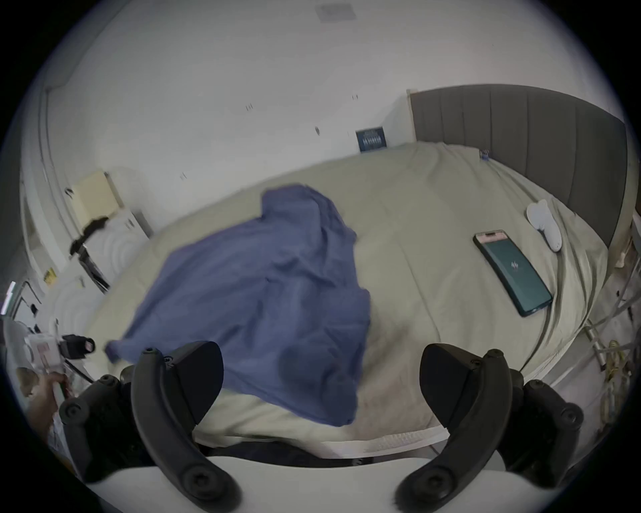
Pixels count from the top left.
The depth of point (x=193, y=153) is 96.0 centimetres.
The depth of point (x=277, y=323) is 23.5 centimetres.
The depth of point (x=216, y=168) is 104.8 centimetres.
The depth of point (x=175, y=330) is 27.8 centimetres.
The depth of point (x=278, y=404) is 16.0 centimetres.
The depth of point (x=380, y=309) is 22.6 centimetres.
